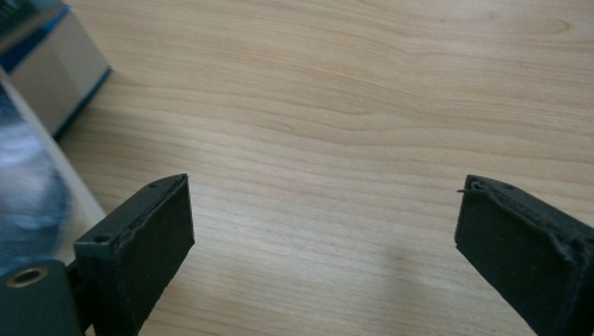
- the spot at pixel 170,53 camera range: 7.1 inches
- nearer item, the spot at pixel 439,219 vs the spot at pixel 561,88: the spot at pixel 439,219
- the spot at pixel 236,223 vs the spot at pixel 577,79 nearer camera: the spot at pixel 236,223
